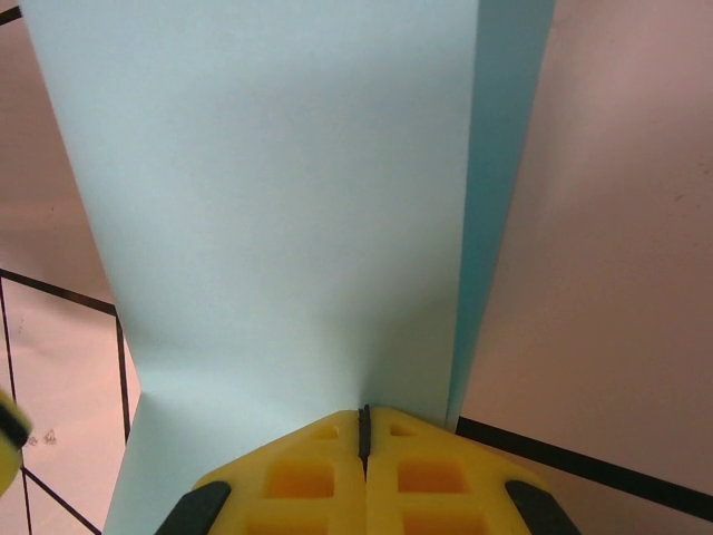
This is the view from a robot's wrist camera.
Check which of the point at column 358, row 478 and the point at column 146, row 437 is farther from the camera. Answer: Farther: the point at column 146, row 437
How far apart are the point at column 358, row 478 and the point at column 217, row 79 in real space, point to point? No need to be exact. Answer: Estimated: 8 centimeters.
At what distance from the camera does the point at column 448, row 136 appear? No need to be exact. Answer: Approximately 7 centimeters.
